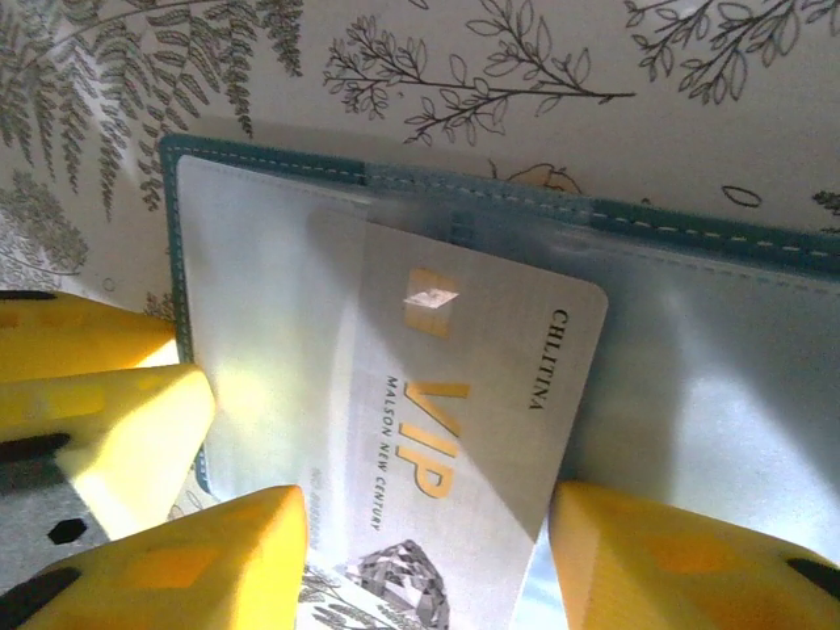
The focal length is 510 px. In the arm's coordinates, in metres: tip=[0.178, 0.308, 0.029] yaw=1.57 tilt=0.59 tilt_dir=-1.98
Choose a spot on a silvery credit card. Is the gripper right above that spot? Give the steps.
Silvery credit card: at (460, 394)
Where the gripper would land: (449, 490)
Offset right in the image ≈ 0.003 m
Offset up in the image ≈ 0.021 m
Image right, in the arm's axes = (cos(yaw), sin(yaw)) = (cos(1.57), sin(1.57)) = (0.001, 1.000)
Image up, in the arm's axes = (-sin(yaw), cos(yaw)) = (-1.000, 0.001)
Move = offset right · image right + offset up · image up = 0.003 · (0.001, 1.000) + 0.021 · (-1.000, 0.001) = (-0.021, 0.003) m
New position = tip + move = (0.178, 0.308) + (-0.021, 0.003) = (0.157, 0.311) m
Distance to move = √((-0.021)² + 0.003²) = 0.021 m
Lined up (within 0.02 m)? 0.021 ≥ 0.02, so no
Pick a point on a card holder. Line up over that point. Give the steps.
Card holder: at (525, 197)
Where the gripper would land: (449, 490)
Offset right in the image ≈ 0.013 m
Offset up in the image ≈ 0.055 m
Image right, in the arm's axes = (cos(yaw), sin(yaw)) = (cos(1.57), sin(1.57)) = (0.001, 1.000)
Image up, in the arm's axes = (-sin(yaw), cos(yaw)) = (-1.000, 0.001)
Move = offset right · image right + offset up · image up = 0.013 · (0.001, 1.000) + 0.055 · (-1.000, 0.001) = (-0.055, 0.013) m
New position = tip + move = (0.178, 0.308) + (-0.055, 0.013) = (0.123, 0.321) m
Distance to move = √((-0.055)² + 0.013²) = 0.057 m
Lined up already (within 0.02 m)? 0.057 ≥ 0.02, so no
